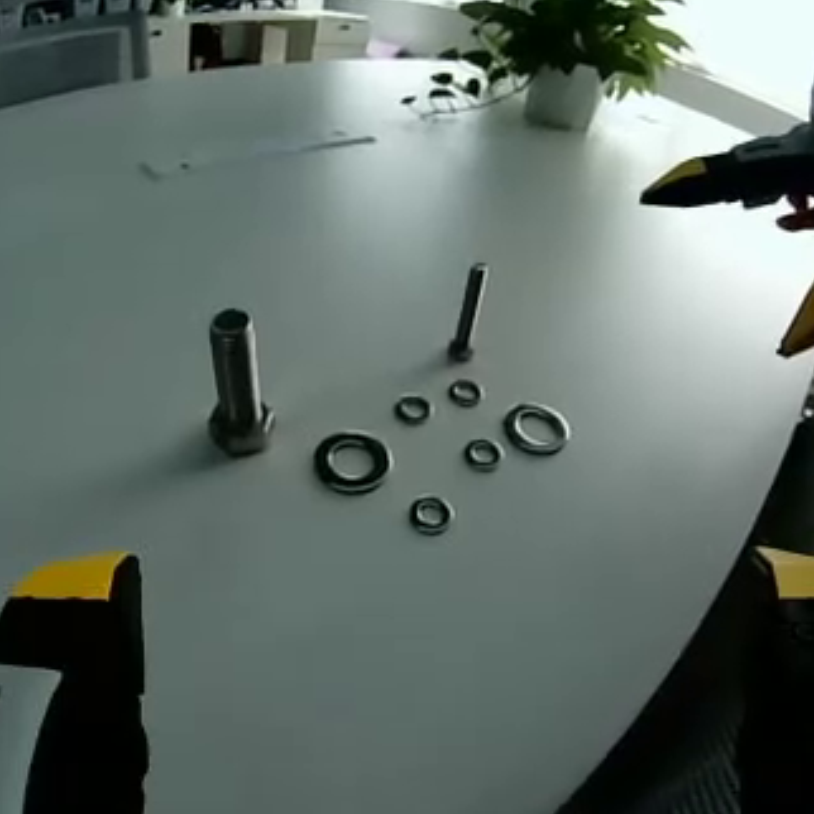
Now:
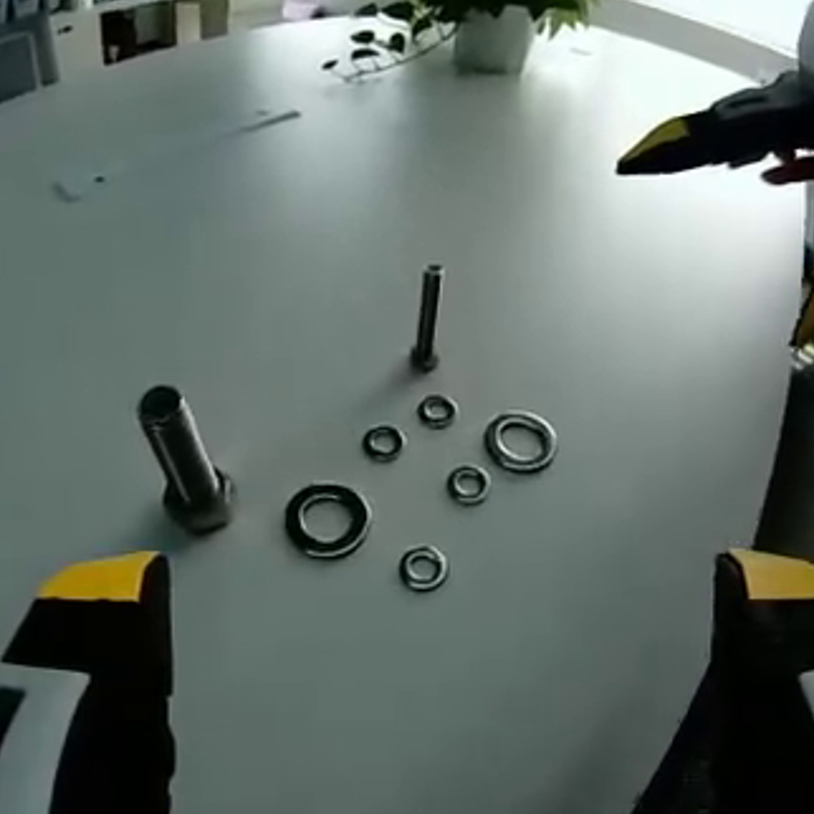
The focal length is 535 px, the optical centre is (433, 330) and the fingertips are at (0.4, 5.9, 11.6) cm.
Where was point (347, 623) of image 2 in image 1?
[358, 555]
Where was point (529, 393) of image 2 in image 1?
[550, 391]
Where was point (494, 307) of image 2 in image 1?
[532, 319]
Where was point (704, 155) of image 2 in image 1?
[719, 192]
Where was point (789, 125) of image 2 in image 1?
[801, 171]
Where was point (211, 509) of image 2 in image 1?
[250, 435]
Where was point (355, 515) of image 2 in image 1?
[378, 461]
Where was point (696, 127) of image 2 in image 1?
[714, 166]
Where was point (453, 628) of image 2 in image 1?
[454, 575]
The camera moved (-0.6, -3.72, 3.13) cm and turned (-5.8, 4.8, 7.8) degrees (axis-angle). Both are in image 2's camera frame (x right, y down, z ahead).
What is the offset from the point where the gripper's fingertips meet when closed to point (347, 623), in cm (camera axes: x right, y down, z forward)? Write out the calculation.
Match in image 1: (358, 555)
Lens distortion: too large to triangulate
Estimated depth ≈ 18.0 cm
Right of the camera ≈ -3.3 cm
Down from the camera ≈ 11.2 cm
Offset = (right, down, depth) - fingertips = (-3.3, 11.2, 18.0) - (0.4, 5.9, 11.6) = (-3.7, 5.3, 6.4) cm
Between the fingers? no
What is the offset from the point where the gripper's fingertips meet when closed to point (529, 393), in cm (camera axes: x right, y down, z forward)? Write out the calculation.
Match in image 1: (550, 391)
Lens distortion: small
With the camera's turn undone = (550, 391) rotated by (5.8, -4.8, -7.8) degrees = (507, 323)
Disparity in y = 323 - 393 = -70 px
Pixels from centre = 323 - 330 = -7 px
Depth = (focal length · move down - pixels from centre · move ahead) / disparity = (535 · (-3.72) - (-7) · 3.13) / (-70) = (-1990.2 - (-21.91)) / (-70) = -1968.29 / (-70) = 28.1 cm
Right of the camera = (x - centre x) · depth / focal length = (529 - 433) · 28.1 / 535 = 5.0 cm
Down from the camera = (y - centre y) · depth / focal length = (393 - 330) · 28.1 / 535 = 3.3 cm
Offset = (right, down, depth) - fingertips = (5.0, 3.3, 28.1) - (0.4, 5.9, 11.6) = (4.6, -2.6, 16.5) cm
Between the fingers? no
